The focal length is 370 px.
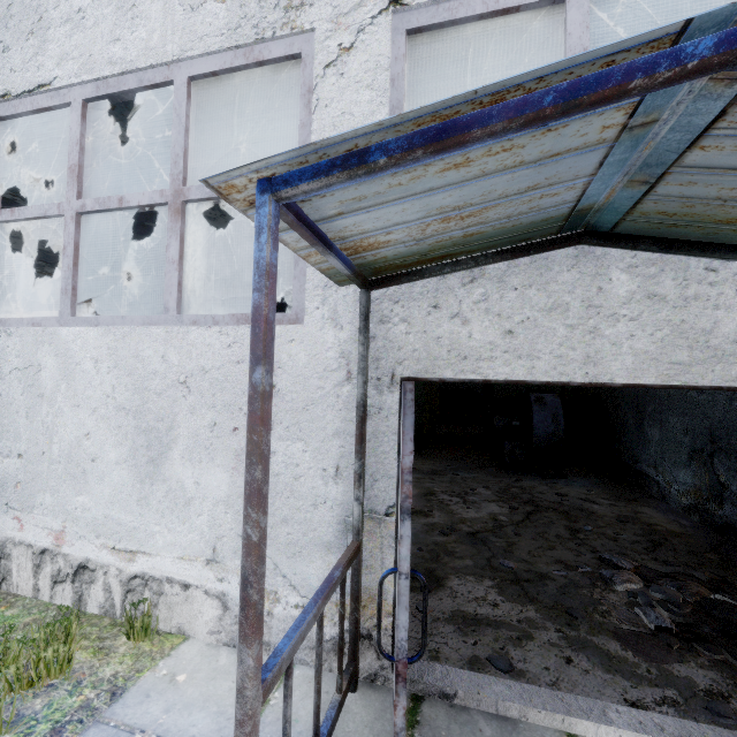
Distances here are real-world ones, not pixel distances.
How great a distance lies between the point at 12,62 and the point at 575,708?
25.8ft

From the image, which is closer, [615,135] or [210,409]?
[615,135]

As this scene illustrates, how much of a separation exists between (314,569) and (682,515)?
6846 mm

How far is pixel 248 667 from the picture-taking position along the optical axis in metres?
1.33

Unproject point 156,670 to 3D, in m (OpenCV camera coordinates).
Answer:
(-1.62, 2.31, 2.81)

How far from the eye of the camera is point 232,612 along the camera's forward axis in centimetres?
309

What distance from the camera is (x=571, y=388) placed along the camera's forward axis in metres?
9.79

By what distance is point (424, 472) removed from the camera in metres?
8.74

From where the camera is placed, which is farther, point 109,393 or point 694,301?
point 109,393

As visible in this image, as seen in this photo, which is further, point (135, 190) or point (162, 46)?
point (135, 190)

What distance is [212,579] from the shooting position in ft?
10.3

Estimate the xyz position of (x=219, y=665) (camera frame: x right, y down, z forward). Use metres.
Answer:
(-1.17, 2.32, 2.89)

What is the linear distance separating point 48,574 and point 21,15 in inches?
232

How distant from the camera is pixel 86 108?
12.6 ft

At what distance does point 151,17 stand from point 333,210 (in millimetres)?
3736

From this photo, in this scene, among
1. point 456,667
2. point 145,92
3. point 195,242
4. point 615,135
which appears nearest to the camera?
point 615,135

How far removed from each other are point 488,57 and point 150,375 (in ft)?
20.5

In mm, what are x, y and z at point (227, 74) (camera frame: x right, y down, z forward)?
(-1305, -2723, 3410)

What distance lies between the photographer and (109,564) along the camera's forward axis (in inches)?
135

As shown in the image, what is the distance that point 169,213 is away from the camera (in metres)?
3.44

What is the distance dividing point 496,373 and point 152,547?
10.9ft

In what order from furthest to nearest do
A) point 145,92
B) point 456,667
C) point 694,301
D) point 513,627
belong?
1. point 145,92
2. point 513,627
3. point 456,667
4. point 694,301

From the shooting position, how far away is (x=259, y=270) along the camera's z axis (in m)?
1.38
